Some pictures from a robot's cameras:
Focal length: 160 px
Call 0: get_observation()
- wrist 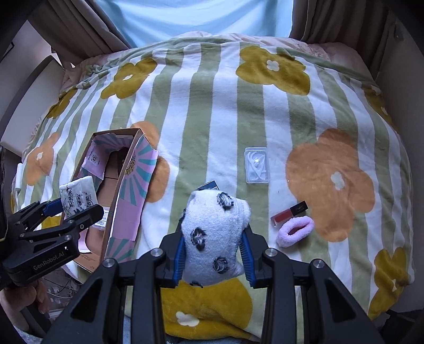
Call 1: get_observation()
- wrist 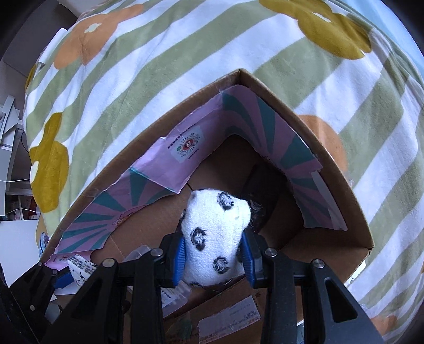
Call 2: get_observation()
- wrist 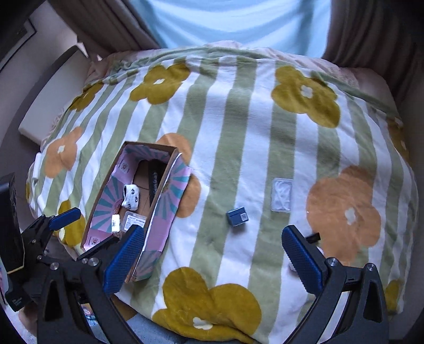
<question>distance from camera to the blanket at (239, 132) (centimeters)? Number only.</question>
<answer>43.4</answer>
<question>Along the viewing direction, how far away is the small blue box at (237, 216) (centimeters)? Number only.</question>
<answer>34.2</answer>
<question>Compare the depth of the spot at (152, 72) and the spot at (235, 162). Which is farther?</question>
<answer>spot at (152, 72)</answer>
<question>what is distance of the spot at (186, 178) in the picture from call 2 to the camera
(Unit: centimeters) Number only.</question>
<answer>40.6</answer>
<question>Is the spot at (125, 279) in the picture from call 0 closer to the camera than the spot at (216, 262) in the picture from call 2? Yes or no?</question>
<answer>yes</answer>
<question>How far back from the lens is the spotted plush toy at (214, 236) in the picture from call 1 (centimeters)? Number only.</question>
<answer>9.0</answer>
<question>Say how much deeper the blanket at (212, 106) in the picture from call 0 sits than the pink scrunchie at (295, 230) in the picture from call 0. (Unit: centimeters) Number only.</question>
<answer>14.3</answer>
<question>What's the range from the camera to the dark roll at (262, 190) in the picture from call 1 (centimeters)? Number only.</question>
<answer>15.0</answer>
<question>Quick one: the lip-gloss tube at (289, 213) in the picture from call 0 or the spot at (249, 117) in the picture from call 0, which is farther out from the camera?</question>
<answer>spot at (249, 117) in the picture from call 0</answer>
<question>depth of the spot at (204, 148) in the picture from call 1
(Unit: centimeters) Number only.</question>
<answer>15.2</answer>
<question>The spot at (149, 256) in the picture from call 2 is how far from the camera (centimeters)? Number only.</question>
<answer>30.8</answer>
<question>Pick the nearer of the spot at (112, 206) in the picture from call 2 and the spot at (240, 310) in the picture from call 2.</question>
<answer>spot at (240, 310) in the picture from call 2</answer>
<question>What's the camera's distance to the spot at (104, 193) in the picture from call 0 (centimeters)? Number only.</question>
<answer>37.3</answer>
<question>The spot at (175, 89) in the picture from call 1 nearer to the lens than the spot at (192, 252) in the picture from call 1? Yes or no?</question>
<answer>no</answer>
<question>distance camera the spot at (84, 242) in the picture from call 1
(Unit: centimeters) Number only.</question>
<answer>13.5</answer>
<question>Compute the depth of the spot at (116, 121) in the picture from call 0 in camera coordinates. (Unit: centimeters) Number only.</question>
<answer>44.4</answer>
